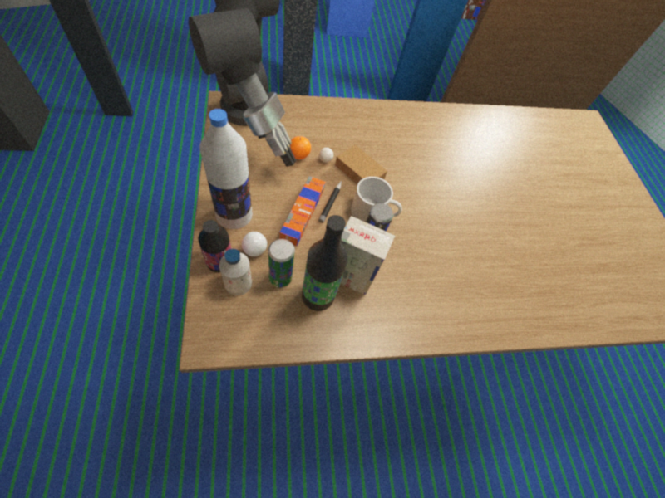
How far is the can at column 281, row 262 from the bottle at column 325, row 266? Use a full sentence.
The distance separating the can at column 281, row 262 and the bottle at column 325, row 266 is roughly 11.8 cm.
Depth of the spot at pixel column 309, row 100 from the viewer? Use a full sentence.
The camera's distance to the spot at pixel column 309, row 100 comes out to 118.9 cm.
Please report the distance between the lens and the can at column 281, row 262. Use a full sentence.
The z-distance from the camera to the can at column 281, row 262 is 75.2 cm.
